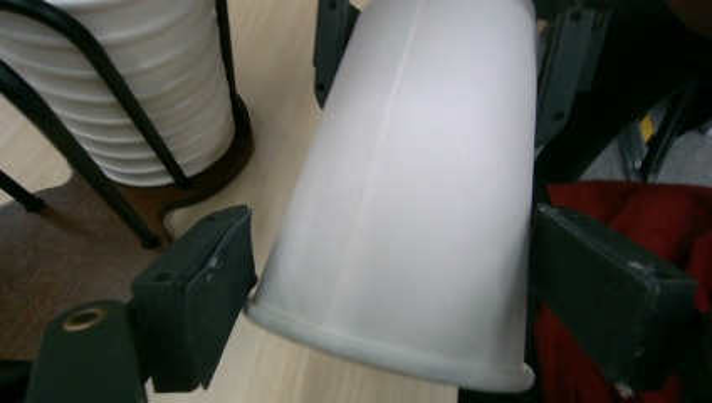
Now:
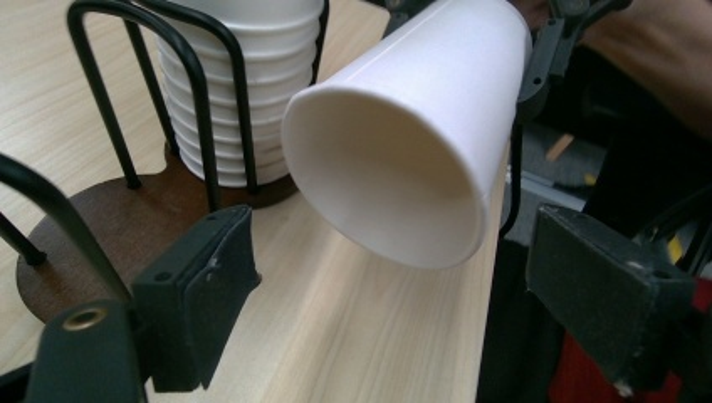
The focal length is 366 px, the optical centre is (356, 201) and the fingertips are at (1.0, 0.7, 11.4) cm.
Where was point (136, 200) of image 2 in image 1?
[43, 226]
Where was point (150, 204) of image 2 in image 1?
[61, 227]
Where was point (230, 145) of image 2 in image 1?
[132, 145]
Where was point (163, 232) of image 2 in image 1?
[86, 260]
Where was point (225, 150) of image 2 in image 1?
[129, 151]
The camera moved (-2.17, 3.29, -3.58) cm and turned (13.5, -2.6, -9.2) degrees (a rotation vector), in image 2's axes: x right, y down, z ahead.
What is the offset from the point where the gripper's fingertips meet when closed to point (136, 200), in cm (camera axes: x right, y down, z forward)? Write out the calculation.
Same point in image 1: (43, 226)
Lens distortion: small
With the camera's turn undone = (43, 226) rotated by (-13.5, 2.6, 9.2) degrees = (56, 263)
Parallax in x = 56 - 136 = -80 px
Pixels from centre = 56 - 356 = -300 px
Depth = (focal length * move right - pixels from centre * move ahead) / parallax = (366 * (-2.17) - (-300) * (-3.58)) / (-80) = (-794.22 - 1074) / (-80) = -1868.22 / (-80) = 23.4 cm
Right of the camera ~ -14.2 cm
Down from the camera ~ -0.1 cm
Offset = (right, down, depth) - fingertips = (-14.2, -0.1, 23.4) - (1.0, 0.7, 11.4) = (-15.2, -0.8, 12.0) cm
Between the fingers? no
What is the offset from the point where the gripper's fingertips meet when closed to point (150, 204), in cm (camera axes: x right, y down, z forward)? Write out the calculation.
Same point in image 1: (61, 227)
Lens distortion: small
With the camera's turn undone = (61, 227) rotated by (-13.5, 2.6, 9.2) degrees = (72, 267)
Parallax in x = 72 - 150 = -78 px
Pixels from centre = 72 - 356 = -284 px
Depth = (focal length * move right - pixels from centre * move ahead) / parallax = (366 * (-2.17) - (-284) * (-3.58)) / (-78) = (-794.22 - 1016.72) / (-78) = -1810.94 / (-78) = 23.2 cm
Right of the camera ~ -13.2 cm
Down from the camera ~ 0.1 cm
Offset = (right, down, depth) - fingertips = (-13.2, 0.1, 23.2) - (1.0, 0.7, 11.4) = (-14.2, -0.6, 11.8) cm
Between the fingers? no
